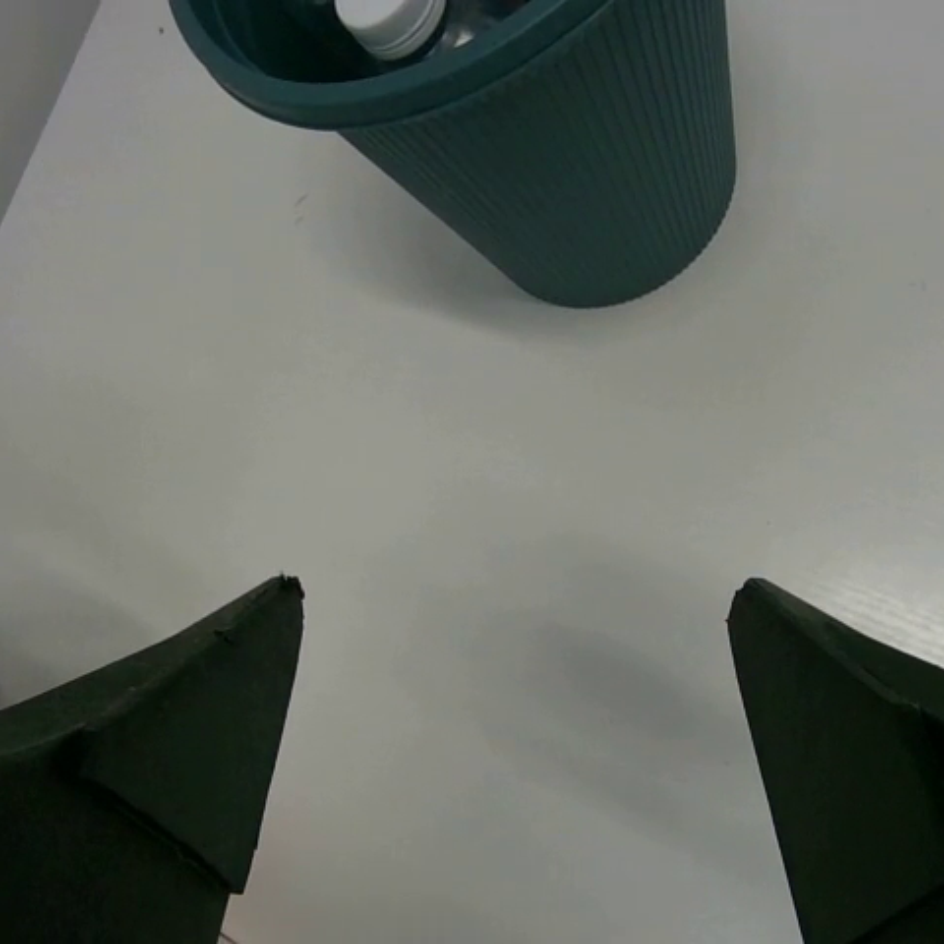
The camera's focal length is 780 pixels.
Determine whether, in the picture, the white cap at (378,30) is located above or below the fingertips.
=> above
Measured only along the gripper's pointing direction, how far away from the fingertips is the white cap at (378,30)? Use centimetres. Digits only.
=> 24.0
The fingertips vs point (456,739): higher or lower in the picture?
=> higher
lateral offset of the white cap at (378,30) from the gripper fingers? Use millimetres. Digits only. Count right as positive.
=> -52
